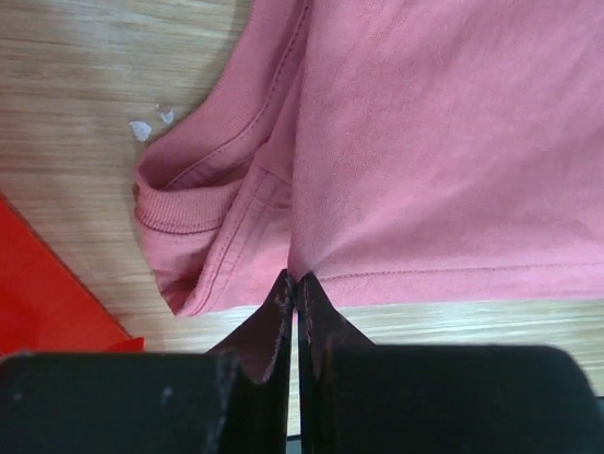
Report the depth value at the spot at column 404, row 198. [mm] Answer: 157 mm
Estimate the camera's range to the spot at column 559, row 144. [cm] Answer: 16.5 cm
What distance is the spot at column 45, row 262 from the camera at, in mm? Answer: 161 mm
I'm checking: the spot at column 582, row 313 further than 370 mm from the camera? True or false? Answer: false
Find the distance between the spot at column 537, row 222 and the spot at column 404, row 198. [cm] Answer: 6.5 cm
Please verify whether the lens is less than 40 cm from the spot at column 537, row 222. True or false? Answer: true
